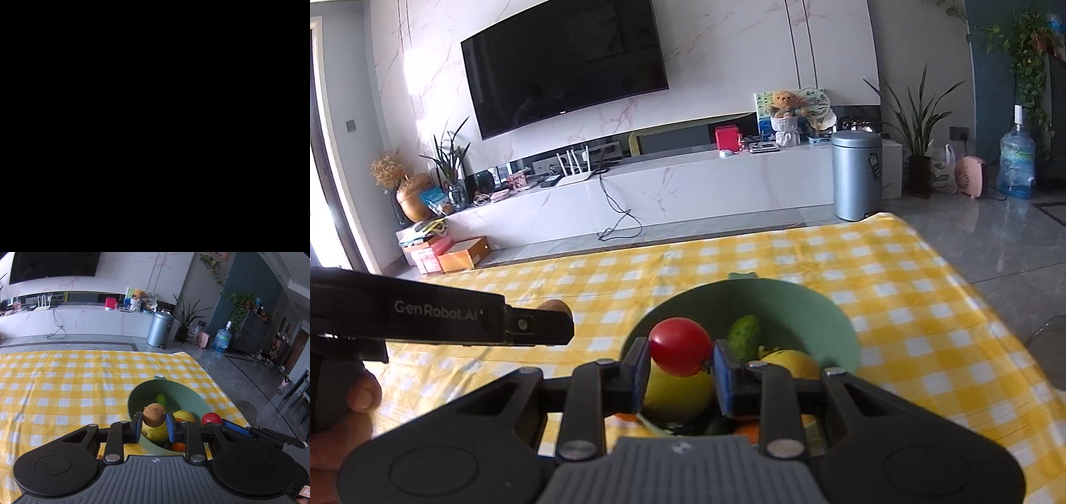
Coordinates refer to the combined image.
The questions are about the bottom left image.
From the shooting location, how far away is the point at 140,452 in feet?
0.898

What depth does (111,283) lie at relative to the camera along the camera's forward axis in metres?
1.402

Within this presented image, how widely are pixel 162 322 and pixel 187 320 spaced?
23.53 inches

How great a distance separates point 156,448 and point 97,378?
28.4cm

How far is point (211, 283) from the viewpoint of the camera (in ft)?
5.812

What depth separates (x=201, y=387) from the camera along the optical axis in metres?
0.526

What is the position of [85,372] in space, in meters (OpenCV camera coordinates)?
(-0.221, -0.030, 0.418)

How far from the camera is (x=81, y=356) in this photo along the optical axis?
475mm

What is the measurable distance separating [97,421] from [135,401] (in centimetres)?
10.1

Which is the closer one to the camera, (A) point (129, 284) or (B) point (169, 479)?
(B) point (169, 479)

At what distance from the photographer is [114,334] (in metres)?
1.641

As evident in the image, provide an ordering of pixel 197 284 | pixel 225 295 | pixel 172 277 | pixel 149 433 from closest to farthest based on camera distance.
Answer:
pixel 149 433
pixel 172 277
pixel 197 284
pixel 225 295

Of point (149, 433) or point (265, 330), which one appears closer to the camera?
point (149, 433)

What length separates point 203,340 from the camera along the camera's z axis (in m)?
2.115

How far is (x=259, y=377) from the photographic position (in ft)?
7.007

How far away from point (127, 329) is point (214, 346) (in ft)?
5.108

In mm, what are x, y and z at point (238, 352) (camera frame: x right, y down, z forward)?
(1856, -647, 2818)

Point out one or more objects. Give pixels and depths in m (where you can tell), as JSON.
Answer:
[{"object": "large yellow-green pear", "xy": [155, 431]}, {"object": "small round brown fruit", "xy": [154, 415], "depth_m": 0.148}, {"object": "tomato", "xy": [211, 418], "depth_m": 0.165}, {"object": "green bowl", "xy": [178, 390], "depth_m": 0.374}]
